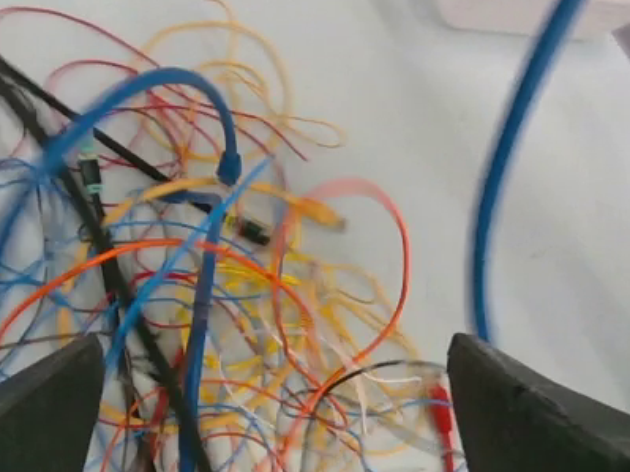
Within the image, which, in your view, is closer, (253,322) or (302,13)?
(253,322)

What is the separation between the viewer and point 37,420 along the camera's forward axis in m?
0.105

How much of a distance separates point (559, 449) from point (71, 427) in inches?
3.64

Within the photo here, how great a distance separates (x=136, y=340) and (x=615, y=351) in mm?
396

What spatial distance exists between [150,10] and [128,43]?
3.8 cm

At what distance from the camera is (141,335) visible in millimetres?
371

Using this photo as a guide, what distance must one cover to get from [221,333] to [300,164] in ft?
0.489

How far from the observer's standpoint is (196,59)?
18.68 inches

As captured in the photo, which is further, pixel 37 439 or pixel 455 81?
pixel 455 81

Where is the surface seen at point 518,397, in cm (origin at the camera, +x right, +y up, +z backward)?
(3.6, -2.9, -10.9)

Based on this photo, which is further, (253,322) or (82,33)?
(82,33)

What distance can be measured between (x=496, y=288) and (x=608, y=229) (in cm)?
15.0

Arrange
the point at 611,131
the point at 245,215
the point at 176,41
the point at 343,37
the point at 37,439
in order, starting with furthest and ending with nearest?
the point at 611,131, the point at 343,37, the point at 176,41, the point at 245,215, the point at 37,439

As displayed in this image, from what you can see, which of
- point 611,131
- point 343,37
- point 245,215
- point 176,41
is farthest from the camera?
point 611,131

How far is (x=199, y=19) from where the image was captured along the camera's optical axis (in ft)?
1.605

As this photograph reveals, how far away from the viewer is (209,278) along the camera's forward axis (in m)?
0.400

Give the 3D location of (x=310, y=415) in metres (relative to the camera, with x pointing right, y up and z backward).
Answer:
(-0.003, -0.119, -0.401)

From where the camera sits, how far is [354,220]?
0.474 m

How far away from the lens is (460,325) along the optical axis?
474 millimetres

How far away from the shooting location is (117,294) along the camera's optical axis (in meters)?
0.373

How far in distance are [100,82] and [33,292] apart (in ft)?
0.529

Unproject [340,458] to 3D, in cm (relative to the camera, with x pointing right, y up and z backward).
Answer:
(1.6, -14.7, -39.9)

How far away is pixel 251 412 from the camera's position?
387 millimetres
